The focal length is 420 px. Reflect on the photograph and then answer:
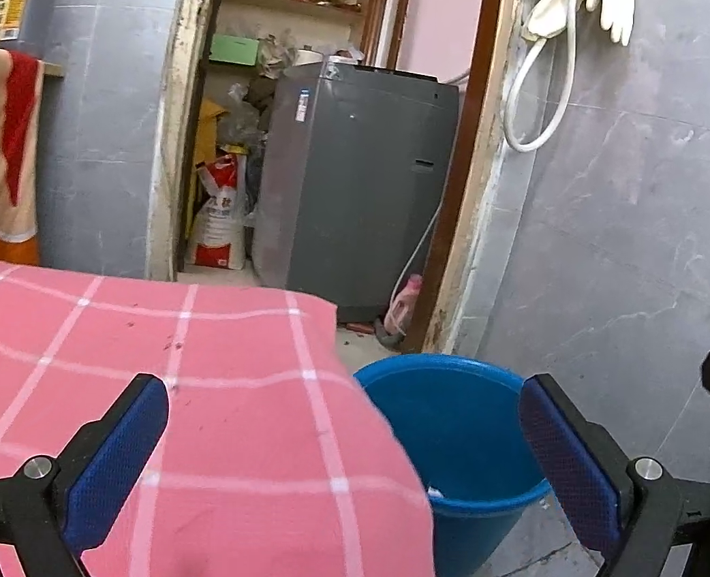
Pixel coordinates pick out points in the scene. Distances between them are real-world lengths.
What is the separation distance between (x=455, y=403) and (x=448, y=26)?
4.574 feet

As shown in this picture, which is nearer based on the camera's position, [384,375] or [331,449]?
[331,449]

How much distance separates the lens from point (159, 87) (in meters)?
0.633

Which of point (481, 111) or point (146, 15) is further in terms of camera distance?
point (481, 111)

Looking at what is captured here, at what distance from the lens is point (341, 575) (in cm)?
17.2

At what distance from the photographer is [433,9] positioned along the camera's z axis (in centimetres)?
142.5

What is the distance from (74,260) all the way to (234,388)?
0.637m

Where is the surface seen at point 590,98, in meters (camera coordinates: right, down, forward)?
(0.529, -0.410, 0.752)

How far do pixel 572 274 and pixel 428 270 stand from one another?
412mm

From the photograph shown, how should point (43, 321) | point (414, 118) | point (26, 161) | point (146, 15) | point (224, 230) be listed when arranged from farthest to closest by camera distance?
point (224, 230) > point (414, 118) > point (146, 15) > point (26, 161) > point (43, 321)

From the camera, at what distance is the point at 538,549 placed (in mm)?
661

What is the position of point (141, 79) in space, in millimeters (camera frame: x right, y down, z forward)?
(-385, -372, 613)

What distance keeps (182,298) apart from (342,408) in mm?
218

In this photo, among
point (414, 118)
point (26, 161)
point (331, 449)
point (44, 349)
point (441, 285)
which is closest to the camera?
point (331, 449)

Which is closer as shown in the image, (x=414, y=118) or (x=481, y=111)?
(x=481, y=111)

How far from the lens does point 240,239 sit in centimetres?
171.3

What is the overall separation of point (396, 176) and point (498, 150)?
1.358ft

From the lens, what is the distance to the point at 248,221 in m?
1.709

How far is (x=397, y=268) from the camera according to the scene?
1.406 metres

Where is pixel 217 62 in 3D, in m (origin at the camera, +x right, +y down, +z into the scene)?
(-0.587, -0.964, 1.536)

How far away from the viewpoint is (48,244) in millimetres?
663

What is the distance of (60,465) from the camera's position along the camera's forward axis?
0.214 feet

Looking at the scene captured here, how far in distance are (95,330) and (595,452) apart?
0.364m
